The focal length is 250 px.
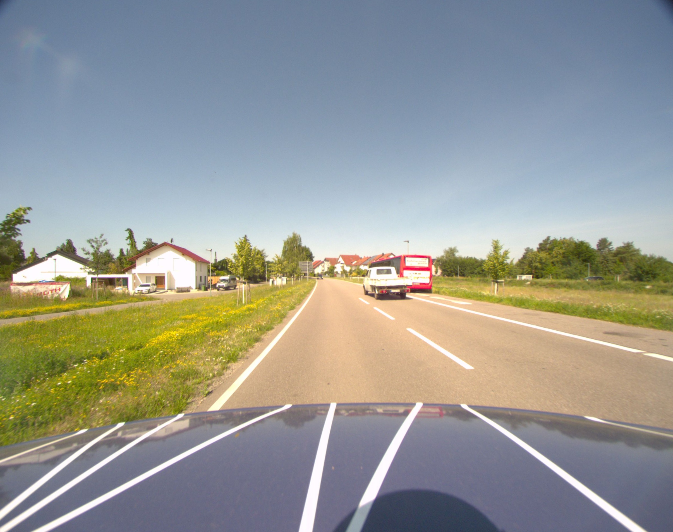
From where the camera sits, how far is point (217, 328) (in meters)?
7.32

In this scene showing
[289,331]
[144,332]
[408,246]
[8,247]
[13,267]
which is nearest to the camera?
[8,247]

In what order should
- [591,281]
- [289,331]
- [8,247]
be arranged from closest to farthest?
[8,247] < [289,331] < [591,281]

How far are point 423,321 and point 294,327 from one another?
4340 mm

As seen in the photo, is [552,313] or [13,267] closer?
[552,313]

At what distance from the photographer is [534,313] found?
1081cm

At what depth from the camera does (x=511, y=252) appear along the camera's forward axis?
16743mm

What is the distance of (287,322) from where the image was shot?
8.97 m

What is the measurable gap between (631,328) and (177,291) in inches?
1791

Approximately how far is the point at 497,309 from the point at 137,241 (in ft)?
252

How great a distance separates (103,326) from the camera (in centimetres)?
1054

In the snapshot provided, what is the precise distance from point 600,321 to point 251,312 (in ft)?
41.4

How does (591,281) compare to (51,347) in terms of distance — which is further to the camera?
(591,281)

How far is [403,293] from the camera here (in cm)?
1341

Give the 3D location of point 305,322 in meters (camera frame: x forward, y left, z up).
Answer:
(8.99, 1.12, -2.01)

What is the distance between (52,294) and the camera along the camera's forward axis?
69.0 ft

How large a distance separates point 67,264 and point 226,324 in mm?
78814

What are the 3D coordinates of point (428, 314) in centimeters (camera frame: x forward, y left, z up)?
(1012, -369, -193)

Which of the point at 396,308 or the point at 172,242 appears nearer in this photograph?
the point at 396,308

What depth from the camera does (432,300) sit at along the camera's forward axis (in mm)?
14752

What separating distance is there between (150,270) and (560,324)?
5098cm

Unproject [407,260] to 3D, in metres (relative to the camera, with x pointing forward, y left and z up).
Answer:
(19.46, -5.37, 0.42)

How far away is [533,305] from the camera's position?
11805 mm
